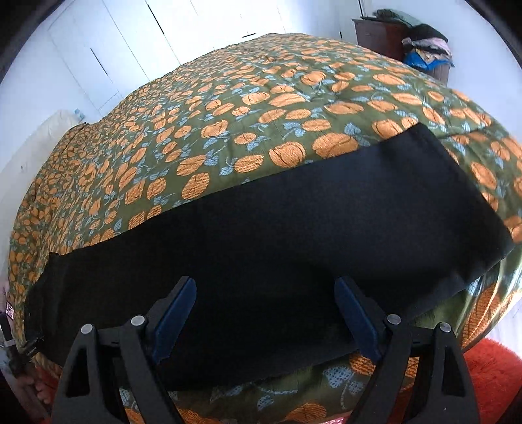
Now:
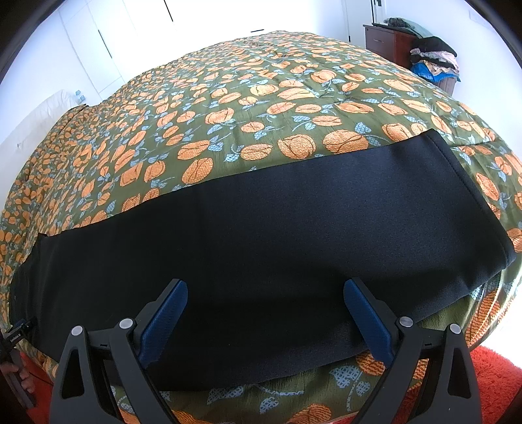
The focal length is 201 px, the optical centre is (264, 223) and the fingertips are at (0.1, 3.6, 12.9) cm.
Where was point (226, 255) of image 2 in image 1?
[224, 265]
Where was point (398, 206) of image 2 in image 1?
[387, 205]
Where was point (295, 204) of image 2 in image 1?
[286, 211]
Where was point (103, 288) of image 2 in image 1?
[115, 301]
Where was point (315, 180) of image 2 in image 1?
[305, 186]
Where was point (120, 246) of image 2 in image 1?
[129, 262]
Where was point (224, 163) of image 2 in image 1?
[219, 177]
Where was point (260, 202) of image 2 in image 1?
[253, 213]
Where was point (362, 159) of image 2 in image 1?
[351, 162]
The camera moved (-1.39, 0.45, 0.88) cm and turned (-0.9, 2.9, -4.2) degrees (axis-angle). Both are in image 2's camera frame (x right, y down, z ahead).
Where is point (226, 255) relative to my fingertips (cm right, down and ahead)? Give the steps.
In image 1: (224, 265)
Lens distortion: too large to triangulate
Depth by eye: about 14.0 cm
Right of the camera = (x - centre x) * depth / focal length = (226 - 264) * 14.0 / 201 = -2.6 cm
Down from the camera = (y - centre y) * depth / focal length = (255 - 223) * 14.0 / 201 = 2.2 cm
From the fingertips = (right, down, depth) - fingertips = (-2.6, 2.2, 14.0) - (0.1, 3.6, 12.9) = (-2.7, -1.4, 1.1) cm
Between the fingers? maybe
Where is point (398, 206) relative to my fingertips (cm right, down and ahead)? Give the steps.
In image 1: (387, 205)
Lens distortion: too large to triangulate
Depth by eye: about 13.1 cm
Right of the camera: about 10.4 cm
Down from the camera: about -1.3 cm
From the fingertips = (right, down, depth) - fingertips = (10.4, -1.3, 13.1) - (0.1, 3.6, 12.9) = (10.3, -4.9, 0.2) cm
Between the fingers? no
